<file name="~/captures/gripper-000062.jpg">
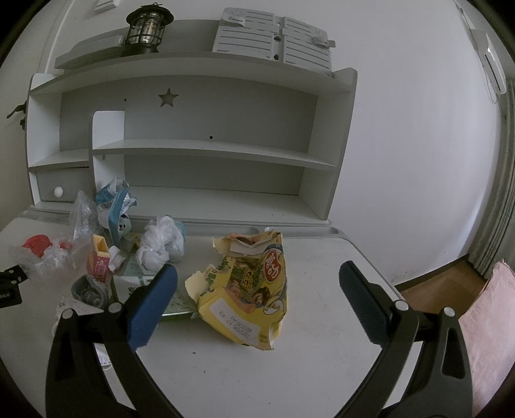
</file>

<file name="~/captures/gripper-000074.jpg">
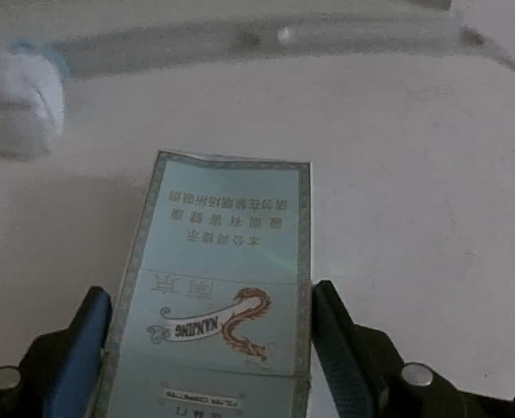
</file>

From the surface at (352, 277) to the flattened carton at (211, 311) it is 7.1 cm.
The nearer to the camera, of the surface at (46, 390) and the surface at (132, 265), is the surface at (46, 390).
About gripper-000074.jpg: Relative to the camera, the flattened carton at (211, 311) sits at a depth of 11.5 cm.
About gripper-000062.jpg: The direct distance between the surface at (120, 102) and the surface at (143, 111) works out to 9.3 cm.
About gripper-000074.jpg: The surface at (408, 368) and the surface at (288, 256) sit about 5.6 cm from each other.
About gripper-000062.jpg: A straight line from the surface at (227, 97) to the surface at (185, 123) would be 13.0 cm long.
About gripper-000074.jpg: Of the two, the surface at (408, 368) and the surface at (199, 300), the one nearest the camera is the surface at (408, 368).
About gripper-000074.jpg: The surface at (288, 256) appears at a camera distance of 12.8 cm.
